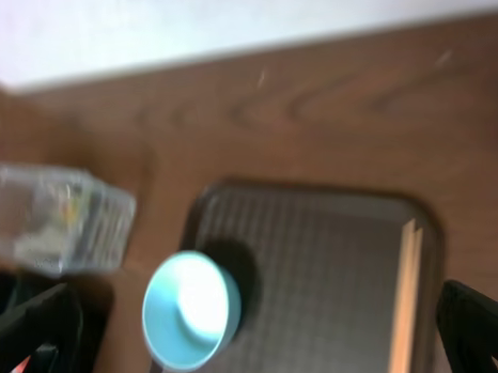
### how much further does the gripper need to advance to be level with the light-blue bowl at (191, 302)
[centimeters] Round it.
Roughly 26cm

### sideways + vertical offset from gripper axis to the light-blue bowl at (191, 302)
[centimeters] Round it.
9cm to the left, 24cm down

